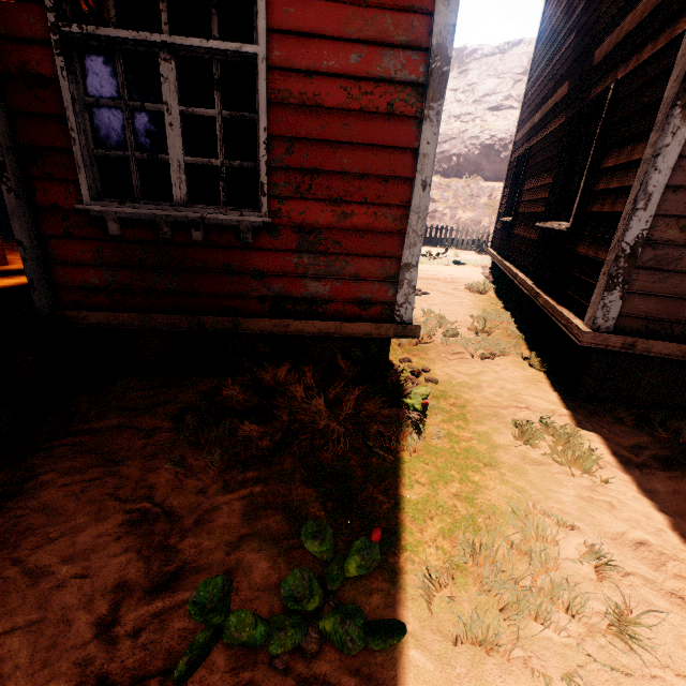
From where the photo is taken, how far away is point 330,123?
265cm

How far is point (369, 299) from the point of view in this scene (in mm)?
3195

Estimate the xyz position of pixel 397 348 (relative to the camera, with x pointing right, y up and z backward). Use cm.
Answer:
(71, -8, -450)

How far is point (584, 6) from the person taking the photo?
513 centimetres

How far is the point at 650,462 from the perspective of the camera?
2.68 m

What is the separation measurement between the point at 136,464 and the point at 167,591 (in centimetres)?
97

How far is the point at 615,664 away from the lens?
1445 millimetres

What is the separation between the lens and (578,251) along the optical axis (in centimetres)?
384

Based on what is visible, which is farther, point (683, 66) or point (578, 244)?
point (578, 244)

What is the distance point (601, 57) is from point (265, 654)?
6394 millimetres

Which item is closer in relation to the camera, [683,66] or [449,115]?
[683,66]

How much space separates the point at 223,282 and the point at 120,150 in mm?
1264

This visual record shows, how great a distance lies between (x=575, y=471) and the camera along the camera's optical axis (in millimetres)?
2549

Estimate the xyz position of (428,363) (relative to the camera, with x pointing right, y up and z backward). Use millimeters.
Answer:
(1023, -251, -4117)

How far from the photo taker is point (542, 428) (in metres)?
2.82

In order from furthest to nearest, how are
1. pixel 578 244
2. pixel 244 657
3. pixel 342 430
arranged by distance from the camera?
pixel 578 244 > pixel 342 430 > pixel 244 657

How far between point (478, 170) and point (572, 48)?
2274 cm

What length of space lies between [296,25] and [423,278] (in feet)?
24.1

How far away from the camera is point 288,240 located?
2945 mm

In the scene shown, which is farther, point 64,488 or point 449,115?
point 449,115

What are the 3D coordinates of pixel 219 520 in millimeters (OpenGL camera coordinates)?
(-698, -1000, -1934)

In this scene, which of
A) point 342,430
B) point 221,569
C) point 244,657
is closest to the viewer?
point 244,657

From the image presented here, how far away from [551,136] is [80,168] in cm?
668
